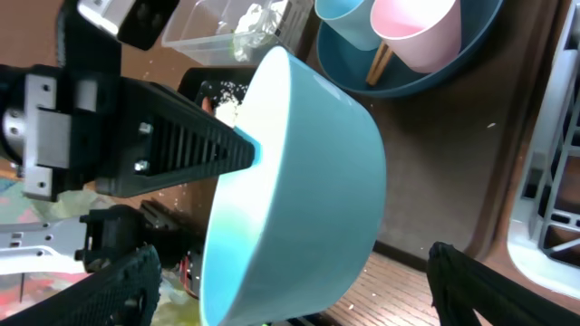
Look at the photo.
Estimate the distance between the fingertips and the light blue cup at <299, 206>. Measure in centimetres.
Something like 2.0 centimetres.

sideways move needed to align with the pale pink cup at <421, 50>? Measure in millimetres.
Around 124 millimetres right.

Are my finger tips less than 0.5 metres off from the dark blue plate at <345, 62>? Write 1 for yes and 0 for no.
1

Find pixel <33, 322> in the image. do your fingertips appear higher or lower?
The fingertips are higher in the image.

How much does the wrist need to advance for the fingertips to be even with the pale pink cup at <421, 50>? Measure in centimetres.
About 22.1 centimetres.

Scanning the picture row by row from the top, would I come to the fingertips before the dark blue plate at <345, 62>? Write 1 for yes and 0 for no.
0.

